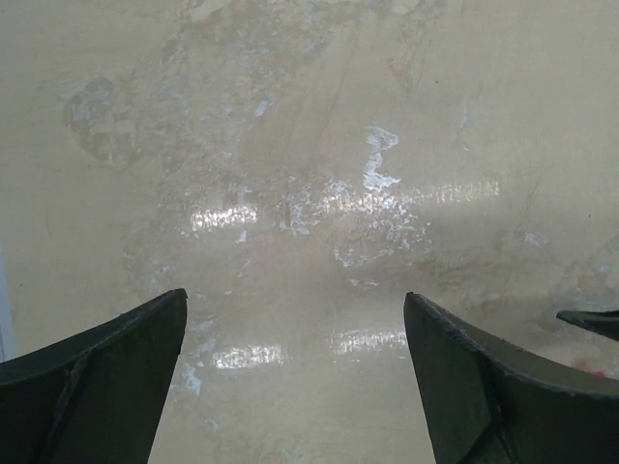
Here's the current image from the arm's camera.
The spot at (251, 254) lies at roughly 14 in from the camera.
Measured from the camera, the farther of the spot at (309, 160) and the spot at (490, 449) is the spot at (309, 160).
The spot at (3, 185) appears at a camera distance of 13 in.
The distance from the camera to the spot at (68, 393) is 3 in.
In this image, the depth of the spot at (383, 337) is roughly 14 in.
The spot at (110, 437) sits 4 in from the camera.
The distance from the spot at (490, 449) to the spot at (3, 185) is 17 in.
